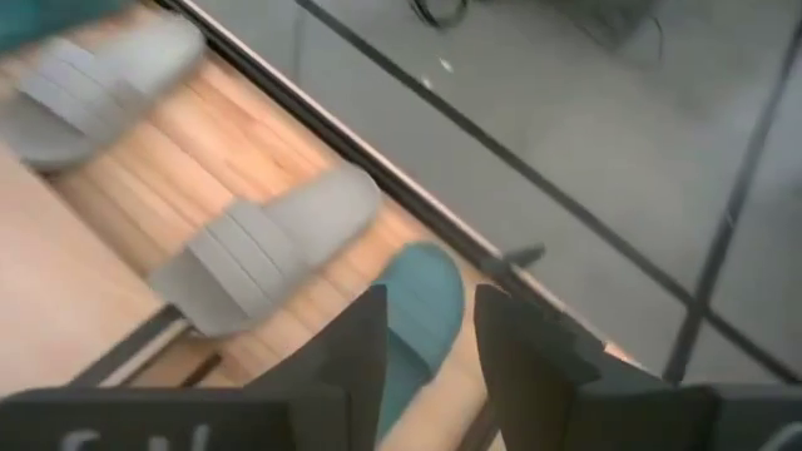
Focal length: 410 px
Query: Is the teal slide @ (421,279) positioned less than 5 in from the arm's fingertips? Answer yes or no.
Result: No.
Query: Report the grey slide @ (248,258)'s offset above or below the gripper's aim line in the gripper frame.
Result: You'd move 10.3 cm down.
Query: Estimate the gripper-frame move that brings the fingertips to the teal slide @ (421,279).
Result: Move the gripper 1.2 cm to the right, 13.9 cm down and 27.2 cm forward.
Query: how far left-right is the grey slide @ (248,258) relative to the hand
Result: Looks like 15.0 cm to the left.
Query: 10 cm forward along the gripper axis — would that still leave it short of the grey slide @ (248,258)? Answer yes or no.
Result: Yes.
